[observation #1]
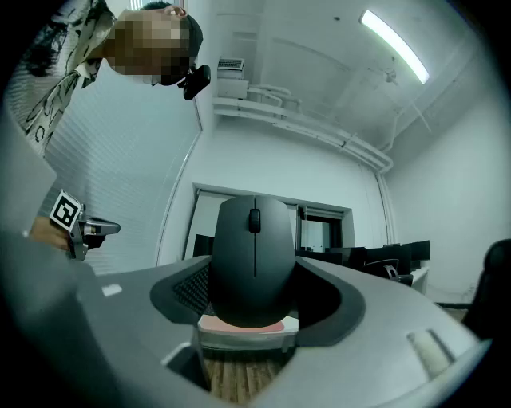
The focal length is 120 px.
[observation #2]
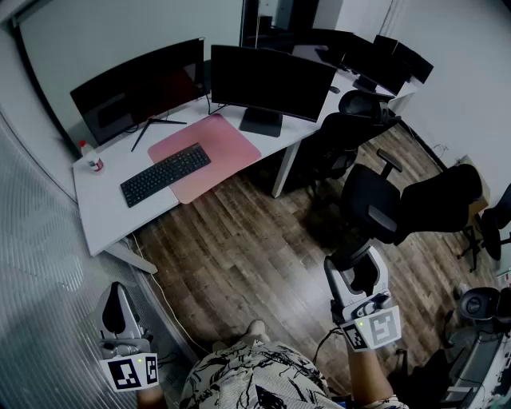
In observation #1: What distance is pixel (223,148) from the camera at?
Approximately 152 cm.

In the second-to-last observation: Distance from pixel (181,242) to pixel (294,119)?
Just about 217 cm.

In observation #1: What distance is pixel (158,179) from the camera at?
That's 76 cm.

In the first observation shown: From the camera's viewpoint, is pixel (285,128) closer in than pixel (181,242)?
Nope

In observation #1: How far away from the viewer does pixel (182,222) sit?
Roughly 119 cm from the viewpoint.

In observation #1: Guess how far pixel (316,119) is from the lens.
It's about 134 cm away.

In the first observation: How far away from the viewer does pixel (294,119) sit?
It's 149 cm away.

